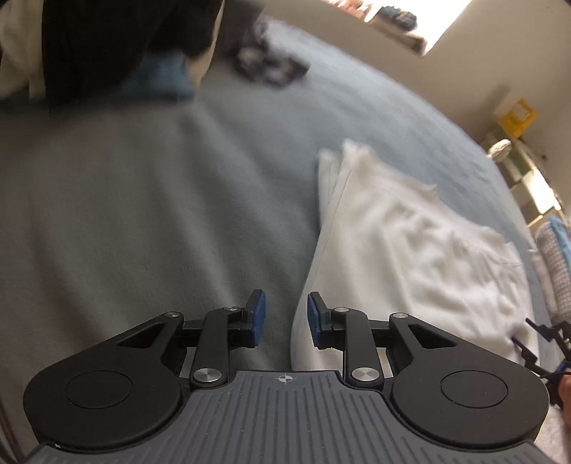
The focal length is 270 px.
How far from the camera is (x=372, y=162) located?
0.970 feet

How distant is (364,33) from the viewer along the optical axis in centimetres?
115.9

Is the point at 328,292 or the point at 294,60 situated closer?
the point at 328,292

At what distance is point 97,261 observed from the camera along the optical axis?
13.3 centimetres

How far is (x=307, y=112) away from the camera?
339mm

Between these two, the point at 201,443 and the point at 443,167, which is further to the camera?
the point at 443,167

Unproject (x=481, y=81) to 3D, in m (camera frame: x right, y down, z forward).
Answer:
(1.280, -0.972, 1.175)

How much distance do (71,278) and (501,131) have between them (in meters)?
2.10

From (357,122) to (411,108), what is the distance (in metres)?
0.38

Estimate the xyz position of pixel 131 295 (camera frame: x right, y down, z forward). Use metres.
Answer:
(-0.093, 0.039, 0.134)

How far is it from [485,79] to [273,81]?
5.667ft

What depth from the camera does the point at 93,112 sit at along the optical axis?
190 millimetres

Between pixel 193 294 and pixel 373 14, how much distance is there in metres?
1.76

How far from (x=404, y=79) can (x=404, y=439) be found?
1.74m

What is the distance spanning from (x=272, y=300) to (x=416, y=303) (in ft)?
0.42

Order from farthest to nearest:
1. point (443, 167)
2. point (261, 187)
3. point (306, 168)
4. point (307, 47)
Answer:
point (307, 47) → point (443, 167) → point (306, 168) → point (261, 187)

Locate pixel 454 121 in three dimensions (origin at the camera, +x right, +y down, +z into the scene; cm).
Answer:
(115.4, -74.5, 143.4)

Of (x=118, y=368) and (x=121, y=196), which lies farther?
(x=121, y=196)

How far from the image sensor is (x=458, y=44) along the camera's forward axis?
3.436 ft

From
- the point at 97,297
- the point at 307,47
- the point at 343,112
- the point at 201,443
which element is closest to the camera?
the point at 201,443

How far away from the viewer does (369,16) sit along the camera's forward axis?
115.9cm

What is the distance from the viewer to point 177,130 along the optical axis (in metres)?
0.22

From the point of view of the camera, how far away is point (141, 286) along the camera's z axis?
140mm
